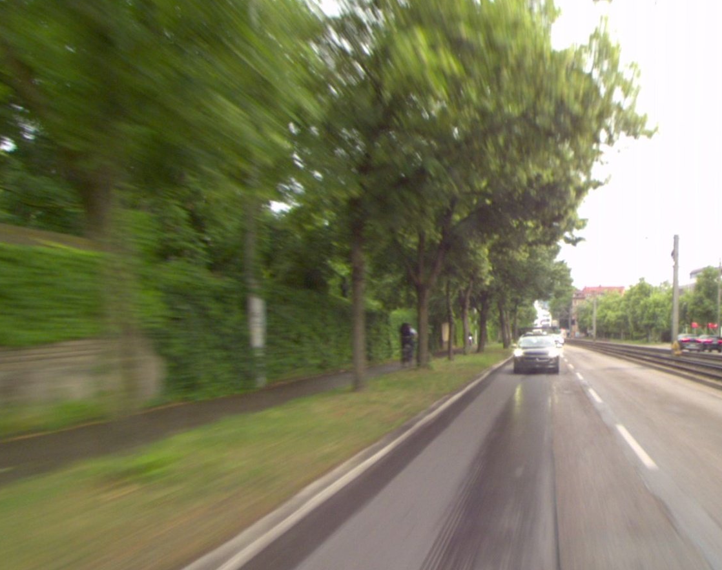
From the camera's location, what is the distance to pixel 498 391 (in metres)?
15.7

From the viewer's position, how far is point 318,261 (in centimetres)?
1812

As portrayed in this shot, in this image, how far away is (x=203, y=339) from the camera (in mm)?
12980

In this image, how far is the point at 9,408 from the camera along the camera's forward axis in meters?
9.14

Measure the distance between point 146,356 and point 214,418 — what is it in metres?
1.52

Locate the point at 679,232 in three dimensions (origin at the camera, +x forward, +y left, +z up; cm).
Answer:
(3116, -1847, 333)

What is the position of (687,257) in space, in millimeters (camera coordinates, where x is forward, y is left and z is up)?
(31037, -18976, 1849)

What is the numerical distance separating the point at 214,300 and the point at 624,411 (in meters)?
8.67

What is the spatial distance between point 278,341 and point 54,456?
8282 millimetres

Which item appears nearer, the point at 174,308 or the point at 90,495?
the point at 90,495

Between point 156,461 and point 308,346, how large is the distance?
11364 millimetres

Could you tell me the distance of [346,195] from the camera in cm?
1055

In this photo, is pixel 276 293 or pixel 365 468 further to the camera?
pixel 276 293

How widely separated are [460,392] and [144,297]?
731 cm

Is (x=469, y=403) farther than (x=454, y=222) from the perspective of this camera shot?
No

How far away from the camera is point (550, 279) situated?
114 ft

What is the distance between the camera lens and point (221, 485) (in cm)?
581

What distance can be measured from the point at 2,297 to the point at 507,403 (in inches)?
348

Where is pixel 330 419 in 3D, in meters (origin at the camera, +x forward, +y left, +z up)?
(9.88, 0.37, -2.17)

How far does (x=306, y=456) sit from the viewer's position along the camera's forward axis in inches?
285

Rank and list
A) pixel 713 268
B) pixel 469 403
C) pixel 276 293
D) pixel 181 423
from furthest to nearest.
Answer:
1. pixel 713 268
2. pixel 276 293
3. pixel 469 403
4. pixel 181 423

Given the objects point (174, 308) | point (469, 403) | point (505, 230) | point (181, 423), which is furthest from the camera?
point (505, 230)

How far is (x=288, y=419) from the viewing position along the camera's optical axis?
1007 centimetres
